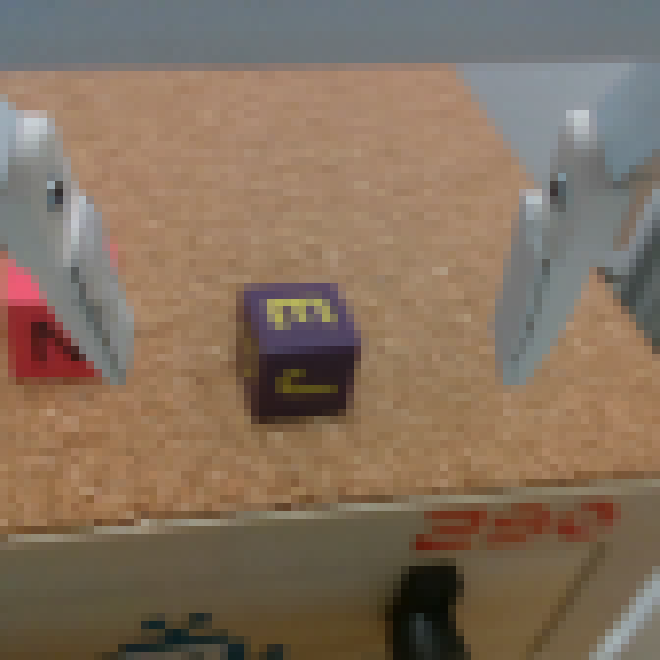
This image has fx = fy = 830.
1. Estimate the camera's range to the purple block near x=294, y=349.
27.1cm.
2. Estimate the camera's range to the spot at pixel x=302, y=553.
28.5cm.
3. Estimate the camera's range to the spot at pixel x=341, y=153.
43.5cm.
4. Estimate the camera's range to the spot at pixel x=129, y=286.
33.0cm.
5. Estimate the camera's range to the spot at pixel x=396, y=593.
31.8cm.
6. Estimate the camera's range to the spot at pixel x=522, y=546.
31.3cm.
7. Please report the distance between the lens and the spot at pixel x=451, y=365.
32.8cm.
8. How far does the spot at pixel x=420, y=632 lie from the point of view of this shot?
30.6cm.
